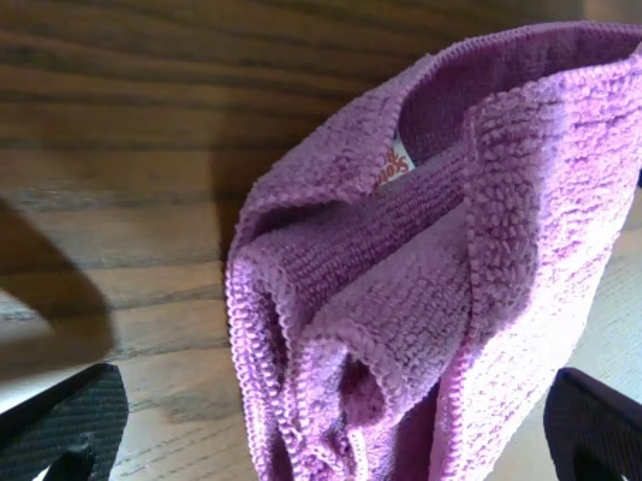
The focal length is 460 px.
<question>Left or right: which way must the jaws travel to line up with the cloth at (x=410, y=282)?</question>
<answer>Right, I think.</answer>
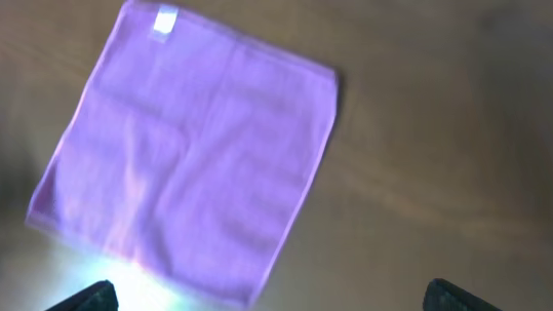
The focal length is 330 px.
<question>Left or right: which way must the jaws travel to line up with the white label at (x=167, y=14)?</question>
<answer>Left, I think.</answer>
